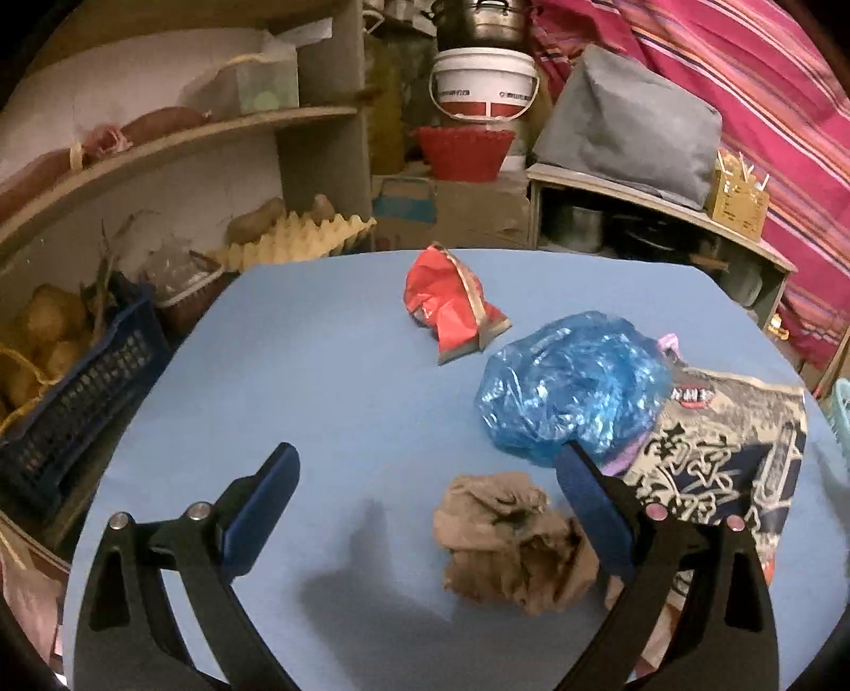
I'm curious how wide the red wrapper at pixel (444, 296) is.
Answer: I'd put it at 59 millimetres.
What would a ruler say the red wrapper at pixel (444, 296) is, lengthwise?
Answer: 87 millimetres.
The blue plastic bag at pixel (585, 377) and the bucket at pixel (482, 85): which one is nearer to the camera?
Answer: The nearer one is the blue plastic bag.
